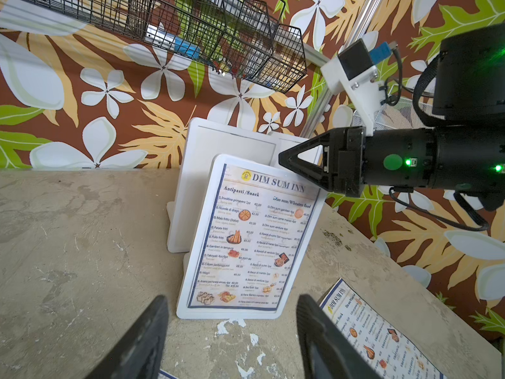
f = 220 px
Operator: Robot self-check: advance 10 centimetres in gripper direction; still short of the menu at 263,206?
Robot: yep
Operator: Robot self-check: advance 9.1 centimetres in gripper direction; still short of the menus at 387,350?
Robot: yep
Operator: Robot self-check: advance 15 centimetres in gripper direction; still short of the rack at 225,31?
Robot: yep
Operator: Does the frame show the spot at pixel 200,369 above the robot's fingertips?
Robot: nope
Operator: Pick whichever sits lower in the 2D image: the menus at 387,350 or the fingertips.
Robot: the menus at 387,350
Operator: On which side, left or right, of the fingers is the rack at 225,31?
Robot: left
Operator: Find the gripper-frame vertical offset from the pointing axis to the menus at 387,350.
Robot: 324 millimetres down
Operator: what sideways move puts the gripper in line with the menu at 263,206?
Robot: 37 millimetres to the right
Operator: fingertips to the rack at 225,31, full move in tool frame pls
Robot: 16 millimetres to the left, 136 millimetres up and 338 millimetres forward
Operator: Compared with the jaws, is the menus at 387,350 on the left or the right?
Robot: right
